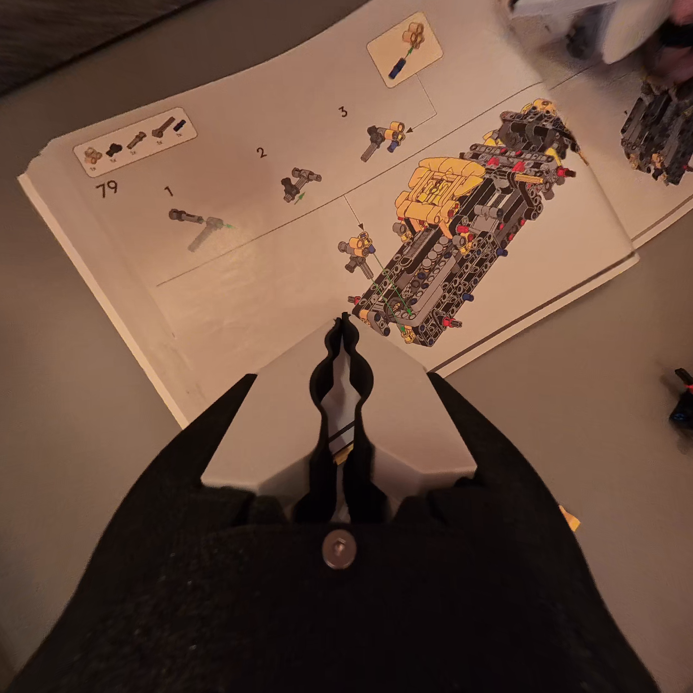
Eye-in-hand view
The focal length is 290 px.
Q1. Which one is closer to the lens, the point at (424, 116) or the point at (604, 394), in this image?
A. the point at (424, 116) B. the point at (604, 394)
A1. A.

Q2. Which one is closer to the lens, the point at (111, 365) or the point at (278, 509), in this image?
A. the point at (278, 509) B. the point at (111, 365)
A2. A.

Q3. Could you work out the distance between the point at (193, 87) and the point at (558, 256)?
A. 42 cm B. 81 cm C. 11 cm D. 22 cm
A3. D.

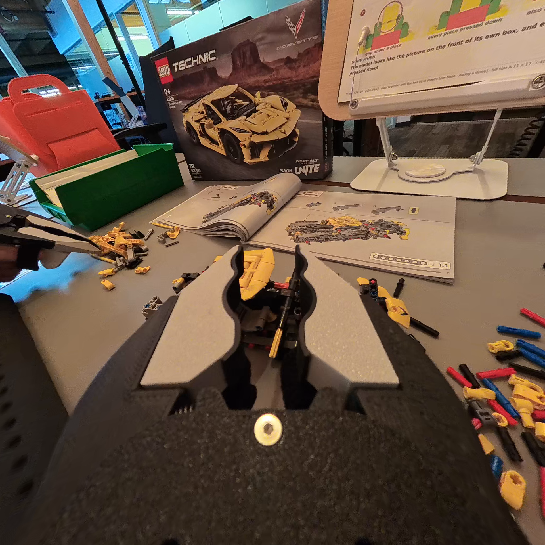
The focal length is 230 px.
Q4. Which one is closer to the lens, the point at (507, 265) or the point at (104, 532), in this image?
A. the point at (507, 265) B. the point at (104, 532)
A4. B.

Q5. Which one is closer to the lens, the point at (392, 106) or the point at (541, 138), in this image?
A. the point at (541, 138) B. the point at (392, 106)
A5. B.

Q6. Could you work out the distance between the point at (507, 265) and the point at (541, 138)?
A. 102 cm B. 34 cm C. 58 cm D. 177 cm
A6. D.

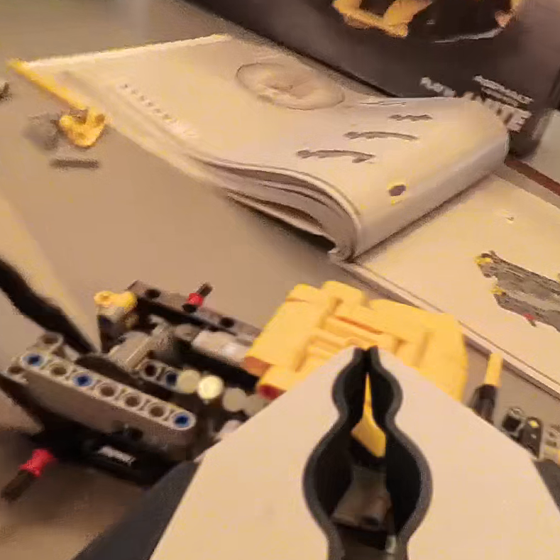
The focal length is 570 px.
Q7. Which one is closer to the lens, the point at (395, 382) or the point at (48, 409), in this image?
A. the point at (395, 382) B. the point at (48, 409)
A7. A.

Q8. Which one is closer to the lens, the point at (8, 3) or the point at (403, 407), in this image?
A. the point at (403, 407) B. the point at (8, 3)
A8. A.

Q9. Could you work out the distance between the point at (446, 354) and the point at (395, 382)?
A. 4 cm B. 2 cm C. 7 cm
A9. C.

